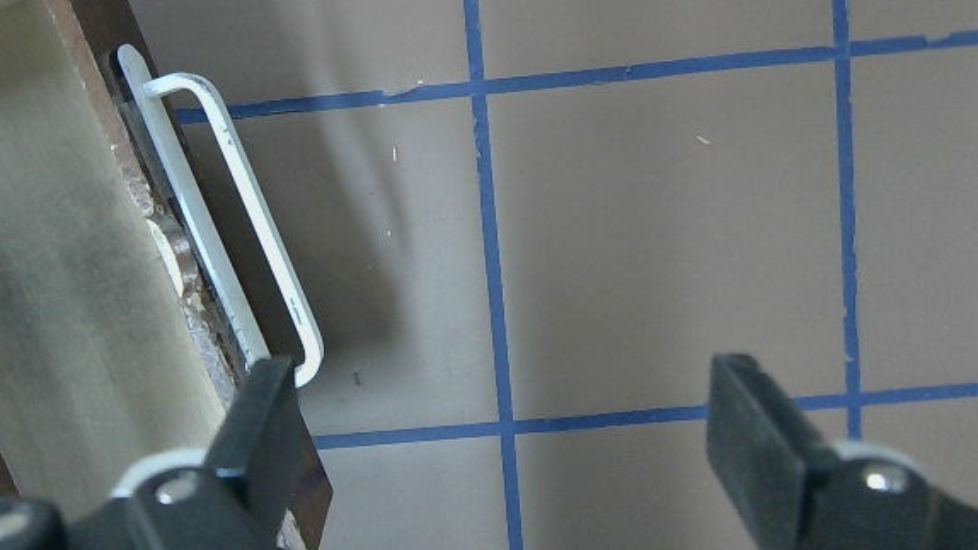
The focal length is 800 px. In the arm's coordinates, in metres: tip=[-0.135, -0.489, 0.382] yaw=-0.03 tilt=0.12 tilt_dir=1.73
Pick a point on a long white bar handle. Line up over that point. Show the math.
Long white bar handle: at (147, 89)
Where the gripper would land: (490, 197)
Gap right in the image ≈ -0.161 m
Gap up in the image ≈ 0.068 m
Image right, in the arm's axes = (cos(yaw), sin(yaw)) = (cos(-0.03), sin(-0.03)) = (1.000, -0.030)
Image up, in the arm's axes = (-sin(yaw), cos(yaw)) = (0.030, 1.000)
Move = gap right × image right + gap up × image up = -0.161 × (1.000, -0.030) + 0.068 × (0.030, 1.000) = (-0.159, 0.073) m
New position = tip + move = (-0.135, -0.489) + (-0.159, 0.073) = (-0.294, -0.416) m
Distance to move = √((-0.159)² + 0.073²) = 0.175 m
Lined up already (within 0.02 m)? 0.175 ≥ 0.02, so no
